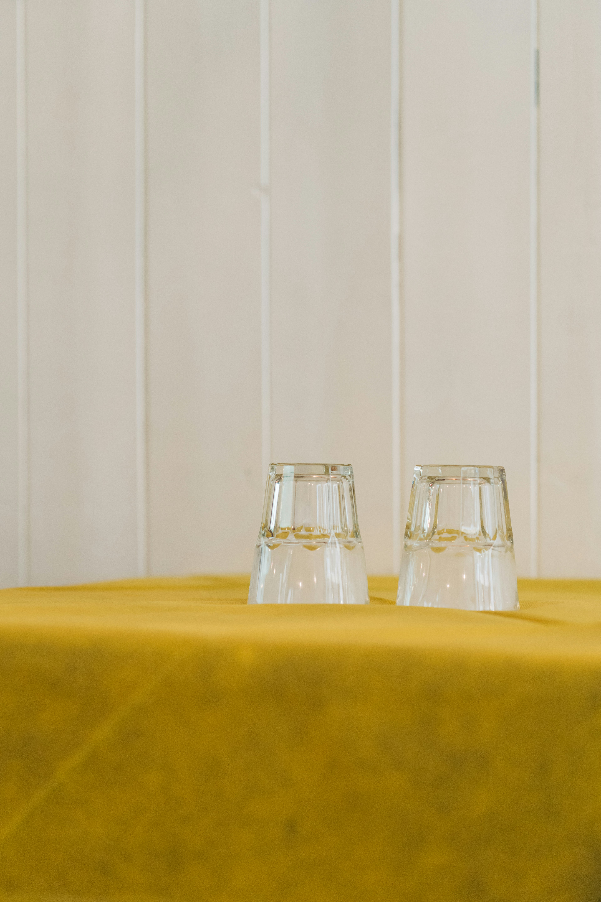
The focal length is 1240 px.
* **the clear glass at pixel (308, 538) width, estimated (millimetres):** 65
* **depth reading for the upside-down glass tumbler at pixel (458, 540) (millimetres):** 782
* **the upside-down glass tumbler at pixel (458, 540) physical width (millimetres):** 67
